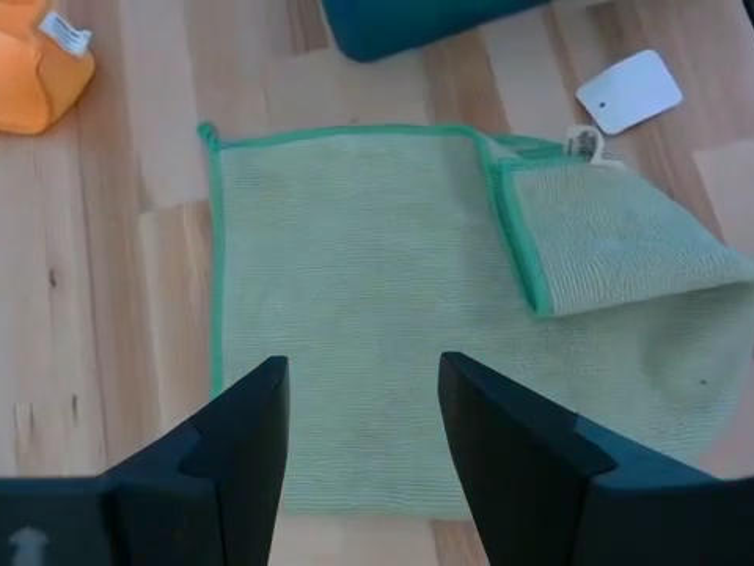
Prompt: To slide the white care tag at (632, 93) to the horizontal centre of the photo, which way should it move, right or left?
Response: Left.

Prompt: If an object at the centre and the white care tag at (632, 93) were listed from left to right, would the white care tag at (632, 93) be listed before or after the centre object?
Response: After.

